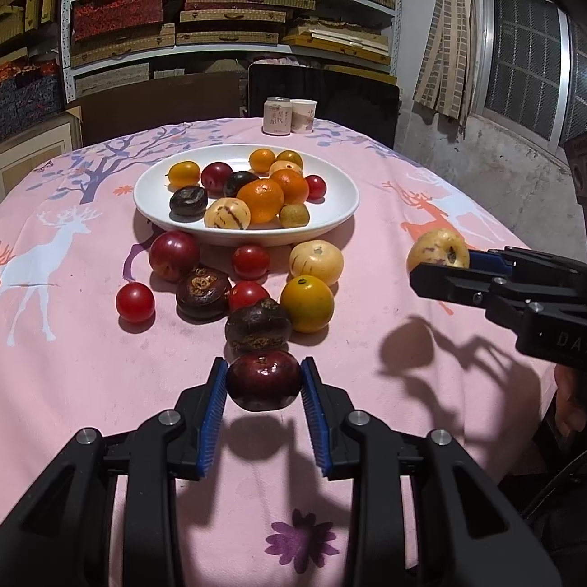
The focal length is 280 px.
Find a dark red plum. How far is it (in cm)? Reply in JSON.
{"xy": [263, 380], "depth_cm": 10.1}
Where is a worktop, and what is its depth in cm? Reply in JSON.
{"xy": [41, 384], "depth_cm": 14.2}
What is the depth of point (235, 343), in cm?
16.0
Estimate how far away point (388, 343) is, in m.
0.18
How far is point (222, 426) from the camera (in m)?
0.14
